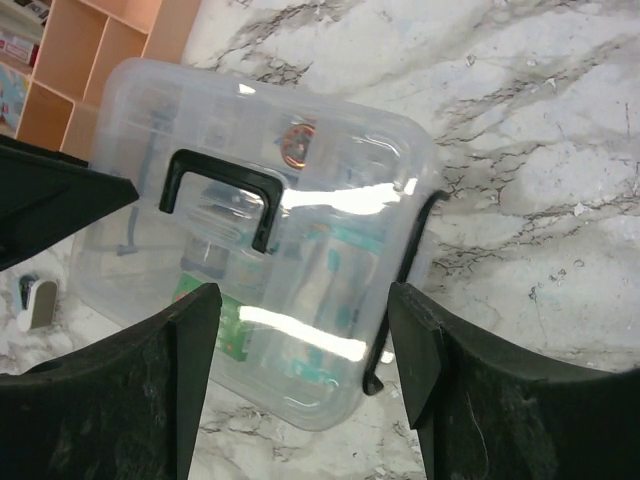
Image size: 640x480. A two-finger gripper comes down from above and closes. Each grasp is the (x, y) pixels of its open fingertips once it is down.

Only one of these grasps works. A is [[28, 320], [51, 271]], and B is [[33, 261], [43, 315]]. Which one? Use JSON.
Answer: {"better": "A", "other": "finger_hits_object"}

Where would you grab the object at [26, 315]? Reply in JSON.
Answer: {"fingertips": [[33, 268], [42, 336]]}

